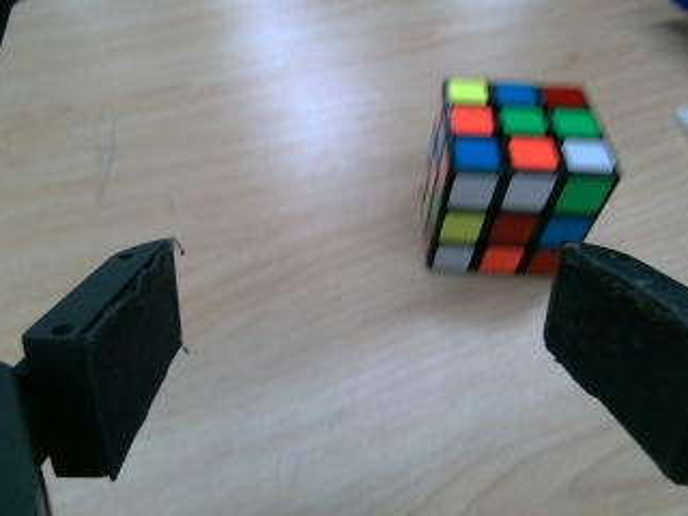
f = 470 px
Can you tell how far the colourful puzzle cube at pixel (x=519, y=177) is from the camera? Looks like 16.0 cm.
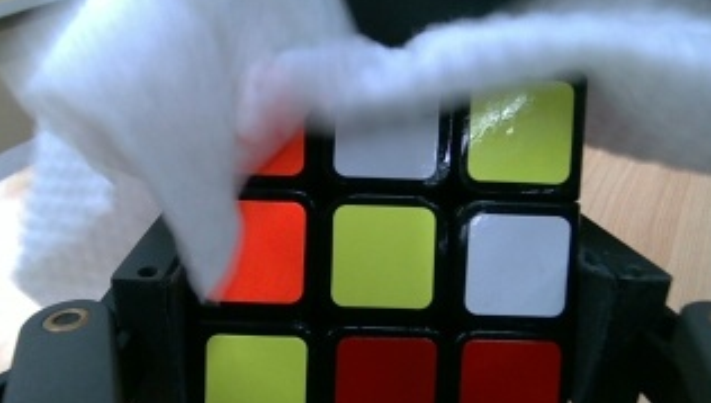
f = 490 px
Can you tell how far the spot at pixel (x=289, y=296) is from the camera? Looks like 7.7 cm.
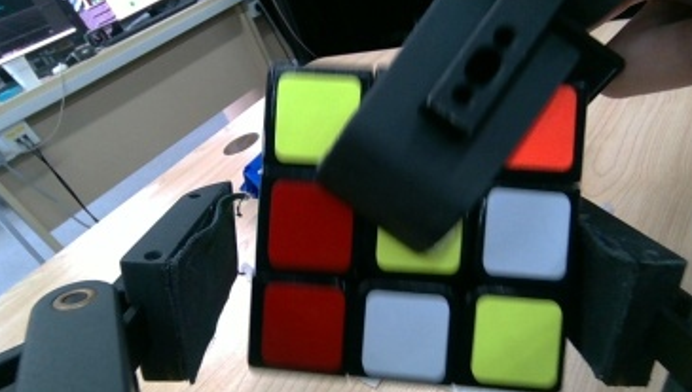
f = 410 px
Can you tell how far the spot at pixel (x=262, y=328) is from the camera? Looks like 8.8 cm.
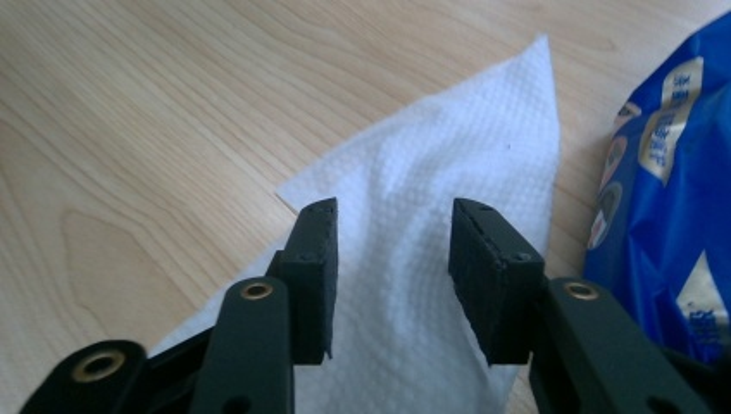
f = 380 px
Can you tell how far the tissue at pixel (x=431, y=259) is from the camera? Looks like 11.0 cm.
